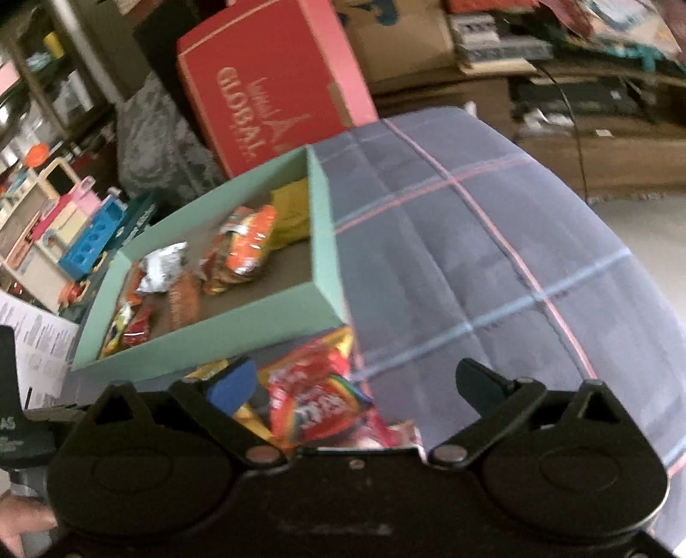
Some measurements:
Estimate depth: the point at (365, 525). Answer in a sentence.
The range from the camera to the point at (365, 525) is 1.5in.

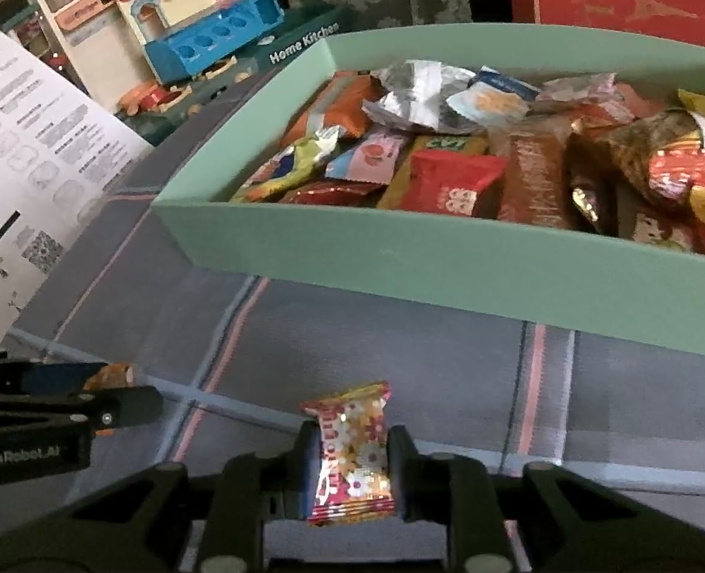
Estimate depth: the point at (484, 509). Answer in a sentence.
The range from the camera to the point at (484, 509) is 2.7in.

